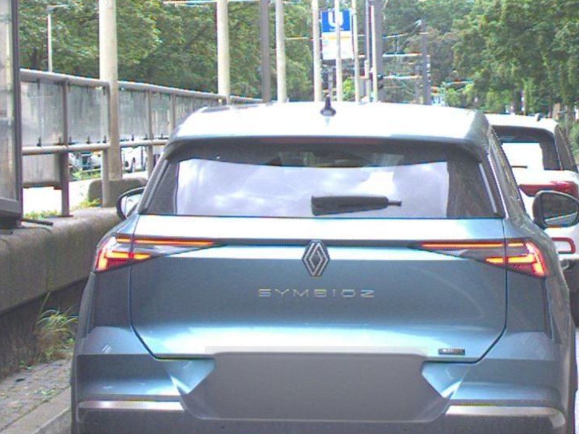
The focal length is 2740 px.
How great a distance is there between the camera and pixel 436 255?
28.3ft

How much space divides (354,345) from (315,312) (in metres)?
0.16

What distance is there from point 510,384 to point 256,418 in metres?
0.81

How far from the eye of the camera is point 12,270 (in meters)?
13.3

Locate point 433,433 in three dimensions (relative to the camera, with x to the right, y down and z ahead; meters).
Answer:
(0.45, 0.67, 8.56)

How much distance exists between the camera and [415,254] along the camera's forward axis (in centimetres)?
854

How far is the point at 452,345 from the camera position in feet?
28.3

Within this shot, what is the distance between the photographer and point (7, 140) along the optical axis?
14115mm

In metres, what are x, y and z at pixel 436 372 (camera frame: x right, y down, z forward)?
(0.46, 0.48, 8.59)

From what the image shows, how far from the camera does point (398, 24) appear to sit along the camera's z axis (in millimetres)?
79040

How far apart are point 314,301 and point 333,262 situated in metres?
0.15

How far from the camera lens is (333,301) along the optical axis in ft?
28.1

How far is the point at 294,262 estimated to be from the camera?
8559 millimetres

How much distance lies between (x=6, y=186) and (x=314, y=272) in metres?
5.76

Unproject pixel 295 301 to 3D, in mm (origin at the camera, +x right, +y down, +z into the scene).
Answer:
(18, 266, 8635)

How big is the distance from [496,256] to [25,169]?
648 centimetres

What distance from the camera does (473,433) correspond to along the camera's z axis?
8547 mm

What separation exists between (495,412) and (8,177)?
19.3 feet
